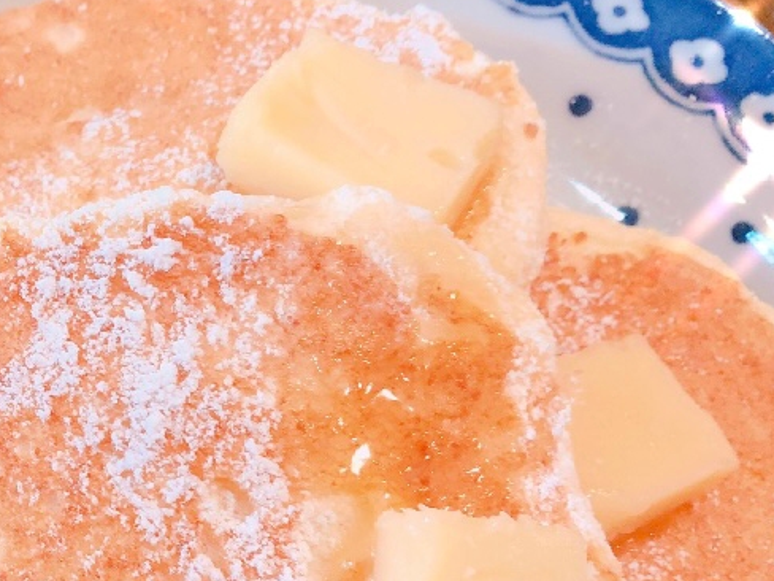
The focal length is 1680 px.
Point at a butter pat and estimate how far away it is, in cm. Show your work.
Position in the image: (357, 129)
Endpoints: (230, 116), (497, 142)
Apparent size = √((497 - 230)² + (142 - 116)²) = 268 px
True size ≈ 3.7 cm
Distance from the camera = focal length × true size / apparent size = 1680 × 3.7 / 268 = 23.2 cm
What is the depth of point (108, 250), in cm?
22.4
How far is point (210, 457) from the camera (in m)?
0.220
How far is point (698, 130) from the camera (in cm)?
27.2
